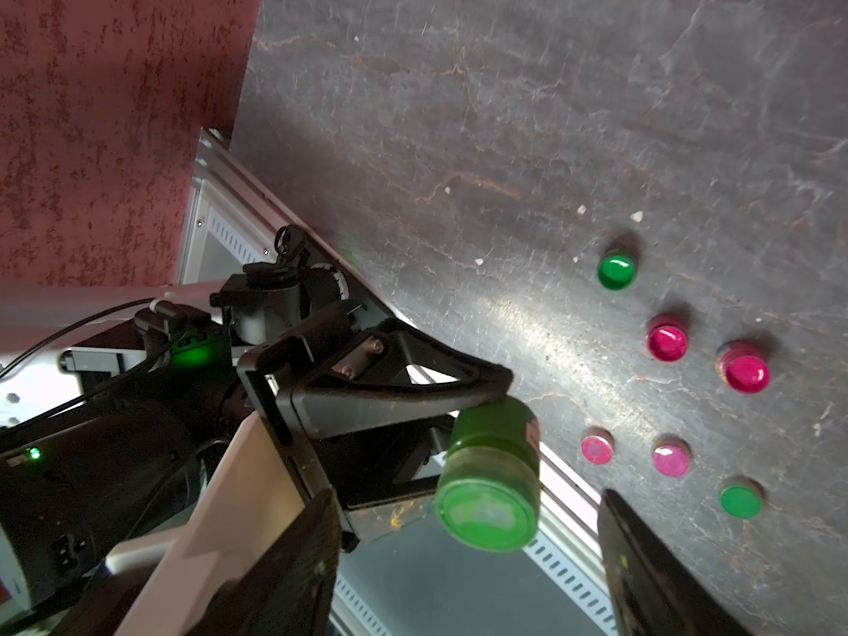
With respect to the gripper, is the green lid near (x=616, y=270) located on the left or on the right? Right
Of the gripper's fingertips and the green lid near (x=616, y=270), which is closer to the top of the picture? The green lid near (x=616, y=270)
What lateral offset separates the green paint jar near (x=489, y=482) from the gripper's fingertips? 5 millimetres to the right
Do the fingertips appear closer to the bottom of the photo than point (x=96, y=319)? Yes
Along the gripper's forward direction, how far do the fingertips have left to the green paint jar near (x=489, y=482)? Approx. 11 millimetres
